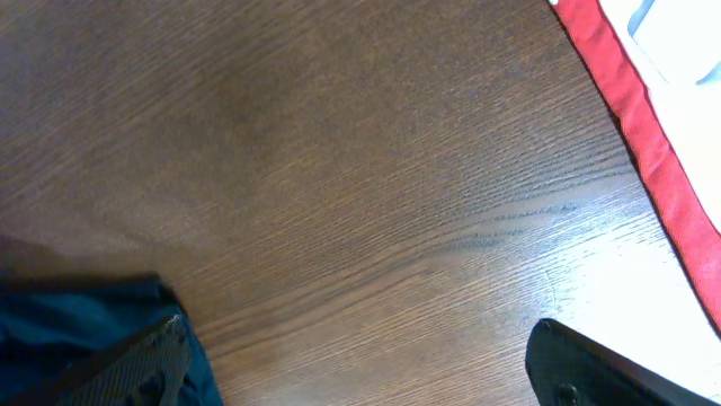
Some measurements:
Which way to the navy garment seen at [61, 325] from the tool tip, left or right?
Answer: left
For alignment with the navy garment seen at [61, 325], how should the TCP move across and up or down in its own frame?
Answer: 233 millimetres left / 135 millimetres down.
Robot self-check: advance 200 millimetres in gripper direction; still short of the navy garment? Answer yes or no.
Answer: No.
